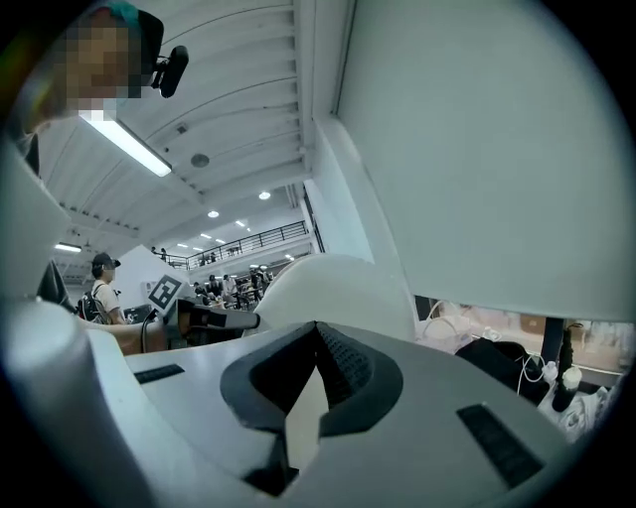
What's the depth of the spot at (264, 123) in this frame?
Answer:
about 52.9 inches
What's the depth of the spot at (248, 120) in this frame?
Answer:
about 48.6 inches
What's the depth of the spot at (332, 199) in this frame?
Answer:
about 63.4 inches
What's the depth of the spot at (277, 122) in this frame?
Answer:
about 54.7 inches
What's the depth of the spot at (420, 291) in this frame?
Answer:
about 34.0 inches
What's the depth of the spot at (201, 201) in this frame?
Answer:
about 80.5 inches
